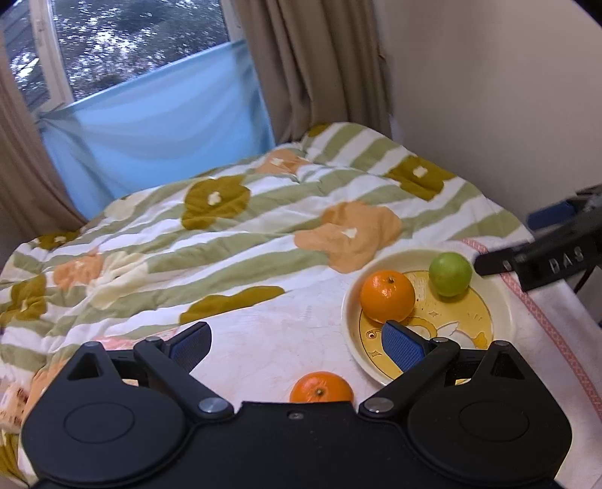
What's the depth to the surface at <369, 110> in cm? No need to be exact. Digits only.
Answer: 126
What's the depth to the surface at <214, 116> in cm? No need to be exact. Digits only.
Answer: 121
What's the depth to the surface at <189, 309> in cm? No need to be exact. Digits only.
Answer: 63
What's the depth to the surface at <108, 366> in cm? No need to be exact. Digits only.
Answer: 7
